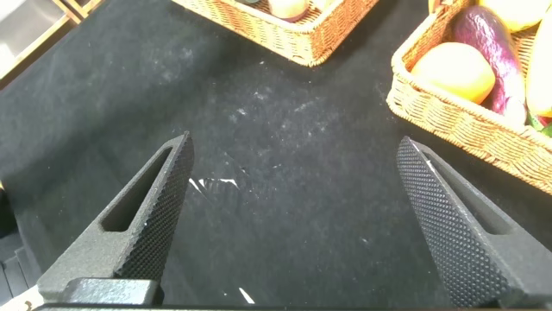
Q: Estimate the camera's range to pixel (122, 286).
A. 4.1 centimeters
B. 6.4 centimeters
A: B. 6.4 centimeters
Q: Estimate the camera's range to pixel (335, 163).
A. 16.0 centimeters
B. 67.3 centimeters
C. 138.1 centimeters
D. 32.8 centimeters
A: D. 32.8 centimeters
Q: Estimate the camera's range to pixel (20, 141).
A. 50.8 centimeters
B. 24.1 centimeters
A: A. 50.8 centimeters
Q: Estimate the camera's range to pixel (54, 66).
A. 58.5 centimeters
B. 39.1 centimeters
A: A. 58.5 centimeters
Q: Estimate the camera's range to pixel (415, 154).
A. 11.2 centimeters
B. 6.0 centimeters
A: A. 11.2 centimeters
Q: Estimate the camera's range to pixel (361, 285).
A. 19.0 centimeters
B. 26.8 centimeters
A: B. 26.8 centimeters
